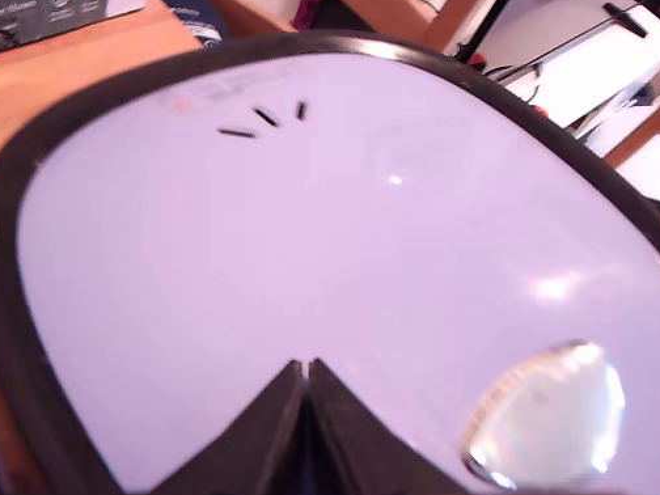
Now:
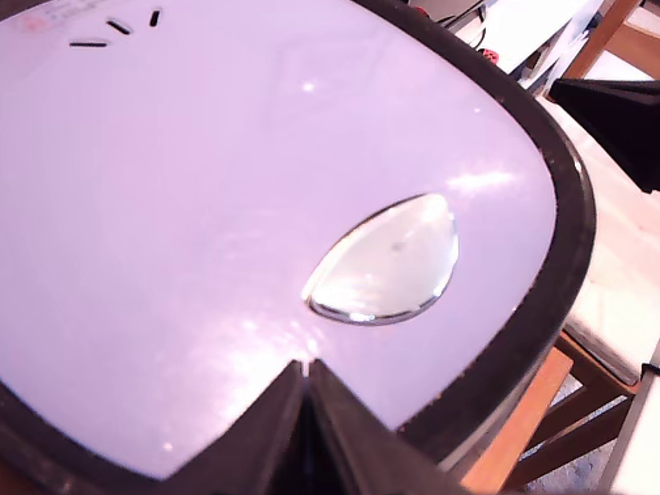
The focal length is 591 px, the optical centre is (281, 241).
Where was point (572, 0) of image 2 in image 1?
[628, 70]
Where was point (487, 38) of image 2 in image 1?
[539, 95]
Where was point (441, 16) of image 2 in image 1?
[499, 64]
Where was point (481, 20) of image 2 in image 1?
[536, 75]
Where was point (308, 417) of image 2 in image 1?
on the gripper
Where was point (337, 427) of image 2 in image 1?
on the gripper
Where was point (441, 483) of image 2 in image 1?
on the gripper
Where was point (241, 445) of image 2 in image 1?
on the gripper
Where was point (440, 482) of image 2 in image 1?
on the gripper
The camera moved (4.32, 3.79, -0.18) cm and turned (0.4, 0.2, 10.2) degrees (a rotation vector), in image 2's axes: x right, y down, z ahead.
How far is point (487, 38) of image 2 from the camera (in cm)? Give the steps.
Same point in image 1: (539, 95)
Lens distortion: small
Corrected for the turn = (539, 95) rotated by (-0.4, -0.2, -10.2) degrees = (507, 57)
Parallax in x = 507 - 487 = 20 px
Pixels from centre = 507 - 281 = 226 px
Depth = (focal length * move right - pixels from centre * move ahead) / parallax = (591 * 4.32 - 226 * (-0.18)) / 20 = (2553.12 - (-40.68)) / 20 = 2593.8 / 20 = 129.7 cm
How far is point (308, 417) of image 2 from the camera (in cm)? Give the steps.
Same point in image 1: it moves with the camera, so can't triangulate
Estimated depth ~ 11.6 cm
